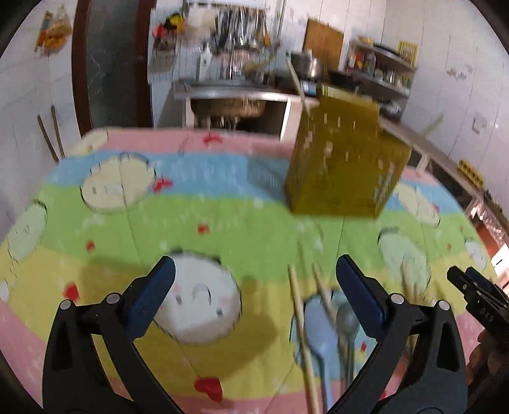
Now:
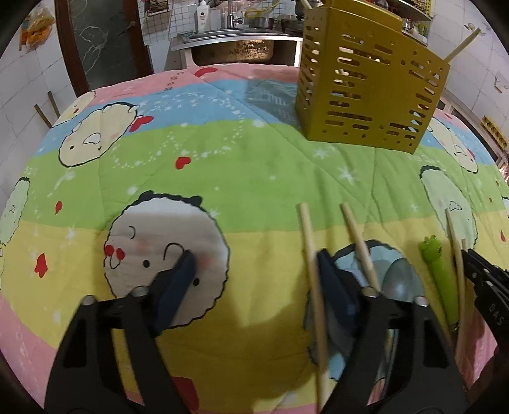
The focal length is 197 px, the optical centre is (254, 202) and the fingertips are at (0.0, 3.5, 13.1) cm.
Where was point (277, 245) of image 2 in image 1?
[272, 292]
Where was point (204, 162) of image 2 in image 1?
[219, 232]
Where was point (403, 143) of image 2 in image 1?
[368, 211]
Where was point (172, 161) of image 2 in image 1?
[194, 227]
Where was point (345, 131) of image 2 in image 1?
[322, 207]
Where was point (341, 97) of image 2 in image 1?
[321, 184]
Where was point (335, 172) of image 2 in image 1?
[311, 242]
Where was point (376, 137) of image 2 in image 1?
[345, 210]
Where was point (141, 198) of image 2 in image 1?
[172, 252]
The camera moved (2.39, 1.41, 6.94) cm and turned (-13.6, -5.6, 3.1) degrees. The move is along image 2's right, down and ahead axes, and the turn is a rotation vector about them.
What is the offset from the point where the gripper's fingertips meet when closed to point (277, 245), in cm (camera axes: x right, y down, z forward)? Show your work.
Same point in image 1: (272, 292)
Lens distortion: too large to triangulate
Depth ≈ 12.0 cm
Right of the camera = (x − centre x) × depth ÷ focal length = (277 − 254) × 12.0 ÷ 197 = 1.4 cm
Down from the camera = (y − centre y) × depth ÷ focal length = (245 − 202) × 12.0 ÷ 197 = 2.6 cm
Offset = (right, down, depth) − fingertips = (1.4, 2.6, 12.0) − (0.0, 3.5, 13.1) = (1.4, -0.9, -1.1) cm
If I closed now, would that point be between the fingertips? maybe
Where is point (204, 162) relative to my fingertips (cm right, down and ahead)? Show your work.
Same point in image 1: (219, 232)
Lens distortion: small
Corrected for the turn = (219, 232) rotated by (13.6, 5.6, -3.1) degrees = (239, 186)
Disparity in x = 239 − 204 = 35 px
Pixels from centre = 239 − 254 = -15 px
Depth = (focal length × move right − pixels from centre × move ahead) ÷ disparity = (197 × 2.39 − (-15) × 6.94) ÷ 35 = (470.83 − (-104.1)) ÷ 35 = 574.93 ÷ 35 = 16.4 cm
Right of the camera ≈ -4.3 cm
Down from the camera ≈ -3.5 cm
Offset = (right, down, depth) − fingertips = (-4.3, -3.5, 16.4) − (0.0, 3.5, 13.1) = (-4.3, -7.0, 3.3) cm
If I closed now, would that point be between the fingertips? no
